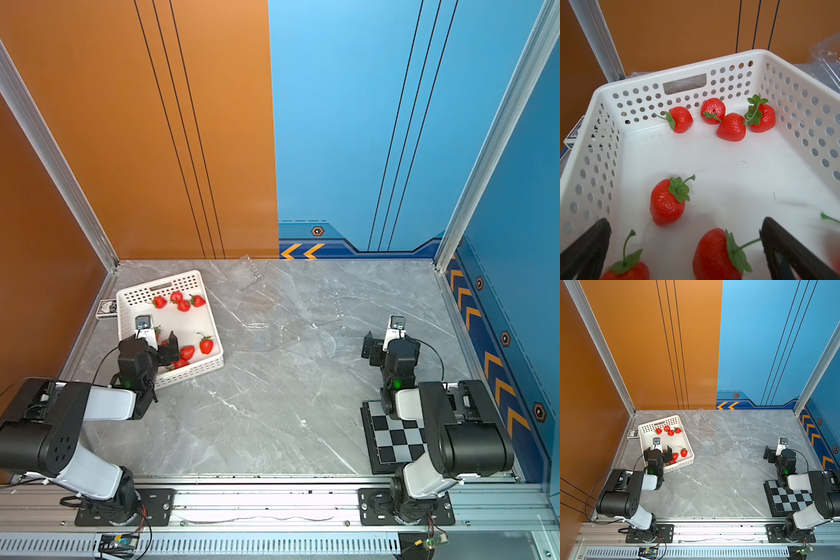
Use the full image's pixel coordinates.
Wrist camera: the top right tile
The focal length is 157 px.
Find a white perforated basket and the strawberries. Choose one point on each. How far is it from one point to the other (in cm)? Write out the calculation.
White perforated basket: pixel (685, 69), depth ≈ 23.4 cm
Strawberries: pixel (731, 127), depth ≈ 22.6 cm
Gap in the image plane ≈ 10.5 cm
Depth gap = 23.4 − 22.6 = 0.8 cm
Distance = √(gap in the image plane² + depth gap²) = √(10.5² + 0.8²) = 10.5 cm
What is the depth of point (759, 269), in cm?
13.8
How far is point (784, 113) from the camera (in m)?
0.224
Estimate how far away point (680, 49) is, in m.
0.417
